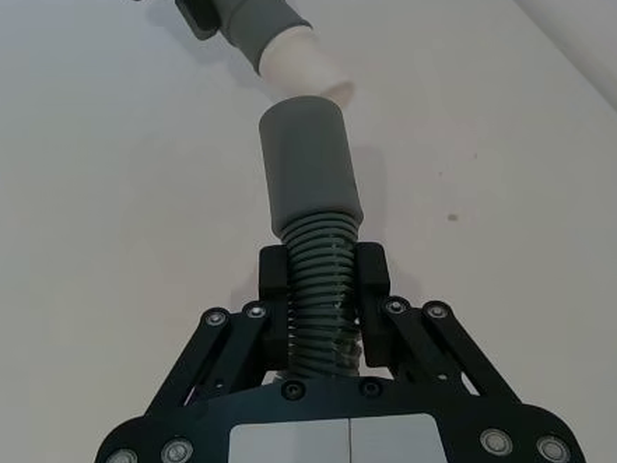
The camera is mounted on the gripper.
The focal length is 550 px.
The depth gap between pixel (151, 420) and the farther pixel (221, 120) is 7.7 inches.
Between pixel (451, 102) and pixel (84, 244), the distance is 8.7 inches.
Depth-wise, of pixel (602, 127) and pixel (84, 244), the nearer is pixel (84, 244).
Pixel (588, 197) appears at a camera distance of 12.1 inches.
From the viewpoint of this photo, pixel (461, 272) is 11.1 inches away.
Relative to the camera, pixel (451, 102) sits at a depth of 12.8 inches.
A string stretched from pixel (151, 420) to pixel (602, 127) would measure 12.5 inches.
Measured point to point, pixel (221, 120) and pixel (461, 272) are 6.0 inches apart.
